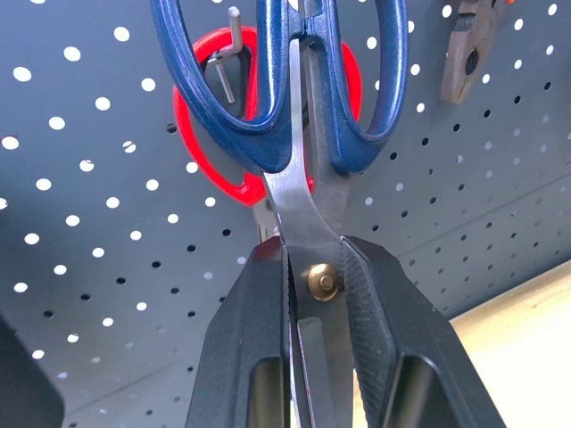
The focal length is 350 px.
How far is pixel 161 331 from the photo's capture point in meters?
0.24

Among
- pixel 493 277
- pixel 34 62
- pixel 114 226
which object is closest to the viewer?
pixel 34 62

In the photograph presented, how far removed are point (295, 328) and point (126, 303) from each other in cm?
16.1

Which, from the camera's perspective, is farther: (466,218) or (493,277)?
(493,277)

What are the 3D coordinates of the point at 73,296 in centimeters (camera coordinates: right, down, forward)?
(-12.6, 4.8, 20.6)

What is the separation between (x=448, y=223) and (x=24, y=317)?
284 millimetres

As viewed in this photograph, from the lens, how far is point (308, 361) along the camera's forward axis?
0.10 metres

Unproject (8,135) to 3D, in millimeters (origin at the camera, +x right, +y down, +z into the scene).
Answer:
(-126, -36, 159)

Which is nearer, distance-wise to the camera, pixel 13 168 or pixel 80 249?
pixel 13 168

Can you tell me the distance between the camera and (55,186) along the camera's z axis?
0.17 m

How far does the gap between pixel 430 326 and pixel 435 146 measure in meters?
0.18

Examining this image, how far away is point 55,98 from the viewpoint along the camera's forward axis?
156 mm

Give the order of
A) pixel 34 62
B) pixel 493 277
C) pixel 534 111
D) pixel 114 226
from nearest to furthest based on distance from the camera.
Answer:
pixel 34 62, pixel 114 226, pixel 534 111, pixel 493 277

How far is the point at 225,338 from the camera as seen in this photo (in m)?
0.06

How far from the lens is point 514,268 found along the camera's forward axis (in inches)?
12.22

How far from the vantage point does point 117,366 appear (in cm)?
24.4

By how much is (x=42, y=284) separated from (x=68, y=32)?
0.14 m

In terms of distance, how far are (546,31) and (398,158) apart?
4.39 inches

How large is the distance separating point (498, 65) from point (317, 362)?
20.8cm

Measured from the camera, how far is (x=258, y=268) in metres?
0.08

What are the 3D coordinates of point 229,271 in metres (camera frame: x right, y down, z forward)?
(-0.036, 0.036, 0.225)

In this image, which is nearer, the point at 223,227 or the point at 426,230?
the point at 223,227

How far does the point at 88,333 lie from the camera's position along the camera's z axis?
22.3cm
